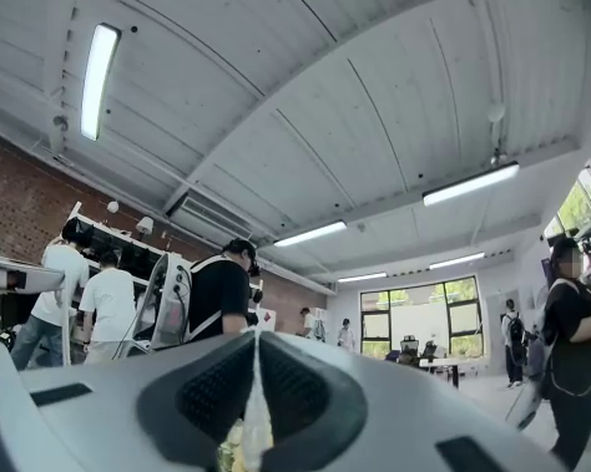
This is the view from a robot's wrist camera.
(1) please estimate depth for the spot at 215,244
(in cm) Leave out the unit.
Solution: 336.9
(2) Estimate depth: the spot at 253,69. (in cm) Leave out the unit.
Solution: 120.6
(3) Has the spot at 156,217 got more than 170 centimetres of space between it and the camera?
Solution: Yep
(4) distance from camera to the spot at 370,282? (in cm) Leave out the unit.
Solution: 535.1
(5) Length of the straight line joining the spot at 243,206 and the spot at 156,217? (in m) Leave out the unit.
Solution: 1.505
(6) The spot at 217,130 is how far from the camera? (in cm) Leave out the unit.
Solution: 170.5
